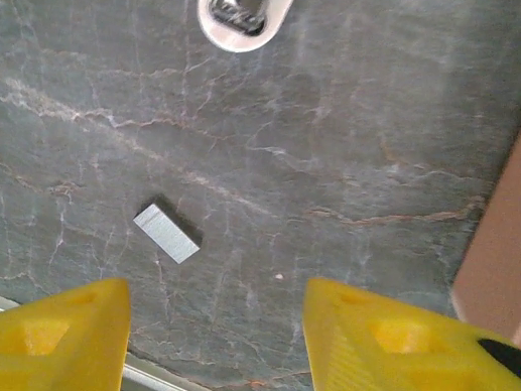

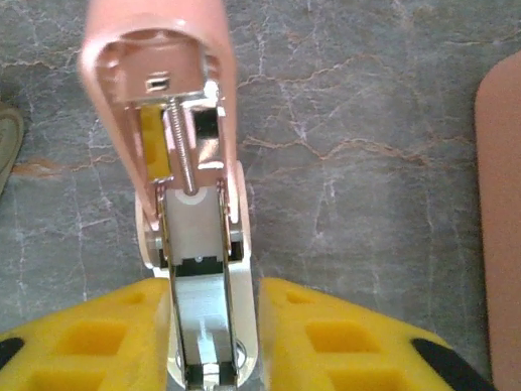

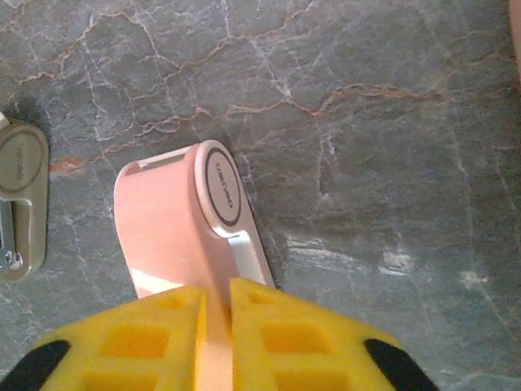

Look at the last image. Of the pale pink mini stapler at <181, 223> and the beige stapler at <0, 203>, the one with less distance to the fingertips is the pale pink mini stapler.
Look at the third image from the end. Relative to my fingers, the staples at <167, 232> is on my left.
